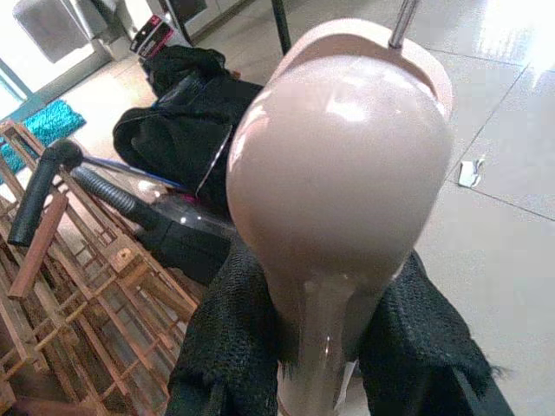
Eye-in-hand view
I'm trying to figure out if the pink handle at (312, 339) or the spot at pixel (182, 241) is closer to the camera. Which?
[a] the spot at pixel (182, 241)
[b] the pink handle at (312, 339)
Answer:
[b]
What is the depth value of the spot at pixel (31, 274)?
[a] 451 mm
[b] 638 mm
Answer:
[a]
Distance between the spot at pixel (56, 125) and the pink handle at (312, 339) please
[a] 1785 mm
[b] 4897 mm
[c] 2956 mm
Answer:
[a]
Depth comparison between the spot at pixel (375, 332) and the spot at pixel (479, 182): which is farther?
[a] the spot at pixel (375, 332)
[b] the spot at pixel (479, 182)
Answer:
[b]
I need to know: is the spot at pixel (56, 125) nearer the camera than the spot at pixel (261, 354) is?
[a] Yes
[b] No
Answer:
[b]
